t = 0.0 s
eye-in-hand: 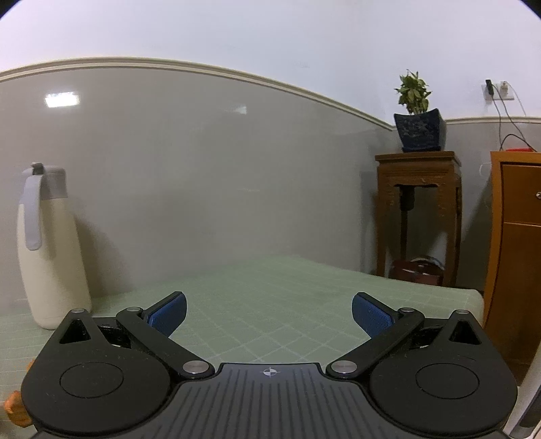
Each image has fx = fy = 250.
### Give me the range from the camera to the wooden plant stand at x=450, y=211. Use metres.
Around 0.716 meters.

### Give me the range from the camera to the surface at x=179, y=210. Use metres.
Somewhere near 0.559 meters.

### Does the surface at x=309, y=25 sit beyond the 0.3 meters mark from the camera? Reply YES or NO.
YES.

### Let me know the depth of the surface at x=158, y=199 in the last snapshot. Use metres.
About 0.527 meters from the camera.

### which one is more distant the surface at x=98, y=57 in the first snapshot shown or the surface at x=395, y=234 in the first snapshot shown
The surface at x=395, y=234 in the first snapshot shown, I'd say.

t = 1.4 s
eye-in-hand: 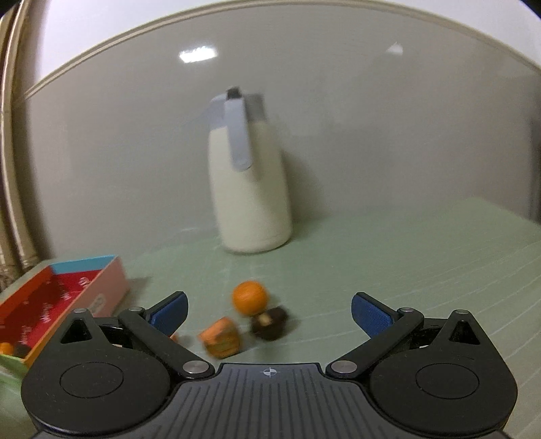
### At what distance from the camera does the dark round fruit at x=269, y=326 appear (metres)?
The dark round fruit at x=269, y=326 sits about 0.208 meters away.

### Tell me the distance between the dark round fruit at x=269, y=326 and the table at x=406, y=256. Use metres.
approx 0.233 meters

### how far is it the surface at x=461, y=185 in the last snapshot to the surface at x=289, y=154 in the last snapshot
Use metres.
My estimate is 0.485 meters.

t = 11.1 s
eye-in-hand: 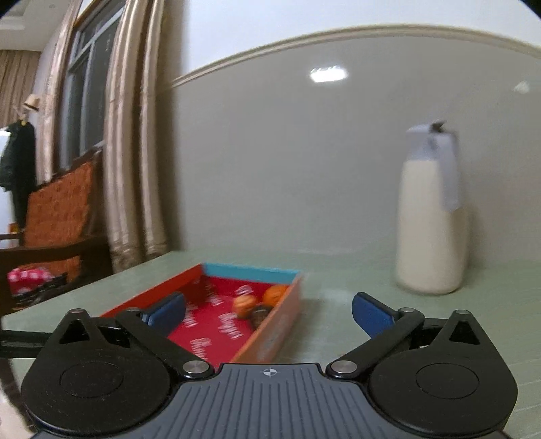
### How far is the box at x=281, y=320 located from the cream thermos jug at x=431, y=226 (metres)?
Just about 0.253 meters.

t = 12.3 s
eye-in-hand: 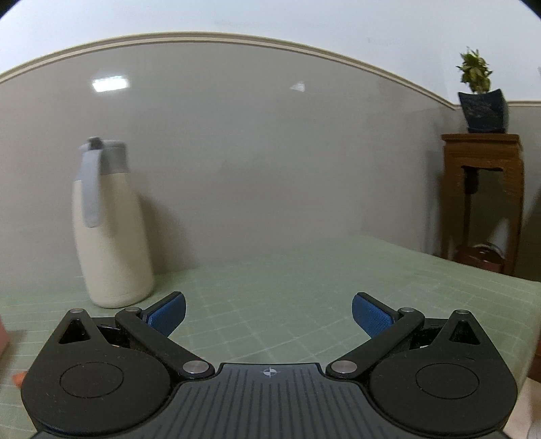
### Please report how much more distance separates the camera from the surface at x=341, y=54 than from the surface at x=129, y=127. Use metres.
It's 0.169 meters farther away.

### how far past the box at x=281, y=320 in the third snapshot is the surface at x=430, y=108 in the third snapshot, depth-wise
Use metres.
The surface at x=430, y=108 in the third snapshot is farther by 0.135 meters.

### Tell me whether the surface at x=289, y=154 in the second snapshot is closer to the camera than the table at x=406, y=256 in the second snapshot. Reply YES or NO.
NO.

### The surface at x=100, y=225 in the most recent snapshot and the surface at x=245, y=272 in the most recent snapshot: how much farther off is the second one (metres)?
About 0.177 meters further away.

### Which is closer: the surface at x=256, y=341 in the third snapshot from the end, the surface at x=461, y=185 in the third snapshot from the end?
Looks like the surface at x=256, y=341 in the third snapshot from the end.

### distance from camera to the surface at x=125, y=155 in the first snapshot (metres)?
Its depth is about 0.471 meters.

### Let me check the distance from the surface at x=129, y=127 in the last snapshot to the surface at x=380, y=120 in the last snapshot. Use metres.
Estimated: 0.708 meters.

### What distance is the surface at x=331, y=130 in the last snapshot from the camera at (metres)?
Depth: 0.623 meters.

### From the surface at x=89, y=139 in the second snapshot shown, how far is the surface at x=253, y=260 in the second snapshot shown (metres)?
Around 0.519 meters.

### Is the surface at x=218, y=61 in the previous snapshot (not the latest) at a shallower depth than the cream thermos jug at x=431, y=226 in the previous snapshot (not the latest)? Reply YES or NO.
NO.

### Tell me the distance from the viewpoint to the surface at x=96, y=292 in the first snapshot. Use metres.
Roughly 0.450 meters from the viewpoint.

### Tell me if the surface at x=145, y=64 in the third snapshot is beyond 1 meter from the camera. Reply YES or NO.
NO.

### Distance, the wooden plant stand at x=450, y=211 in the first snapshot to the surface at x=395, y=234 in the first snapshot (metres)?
0.407 meters or so.

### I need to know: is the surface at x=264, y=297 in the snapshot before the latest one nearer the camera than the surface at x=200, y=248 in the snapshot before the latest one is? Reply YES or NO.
YES.

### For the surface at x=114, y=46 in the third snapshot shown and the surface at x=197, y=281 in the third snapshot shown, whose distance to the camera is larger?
Probably the surface at x=114, y=46 in the third snapshot shown.

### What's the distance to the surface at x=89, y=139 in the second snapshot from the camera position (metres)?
Looks like 0.483 meters.

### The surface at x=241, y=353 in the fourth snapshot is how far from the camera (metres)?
Close to 0.250 meters.

